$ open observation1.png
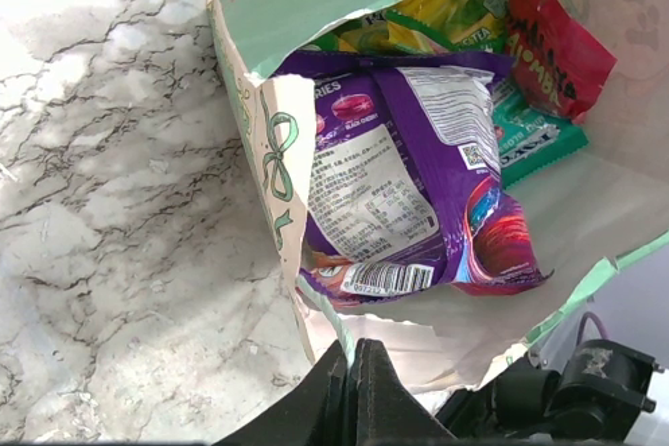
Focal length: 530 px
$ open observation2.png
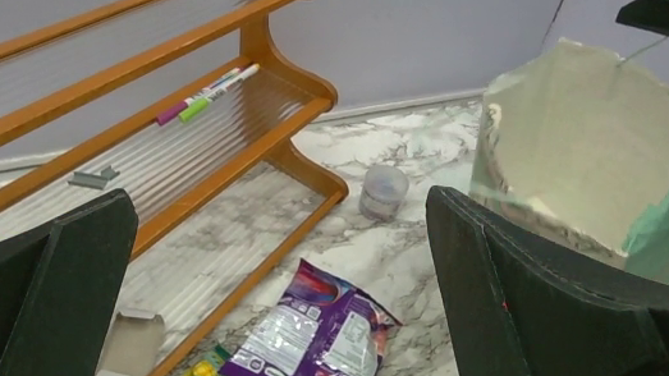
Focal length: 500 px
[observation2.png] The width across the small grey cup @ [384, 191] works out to 5.6 cm.
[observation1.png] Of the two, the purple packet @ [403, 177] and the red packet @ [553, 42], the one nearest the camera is the purple packet.
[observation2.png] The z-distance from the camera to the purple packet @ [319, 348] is 49.5 cm.
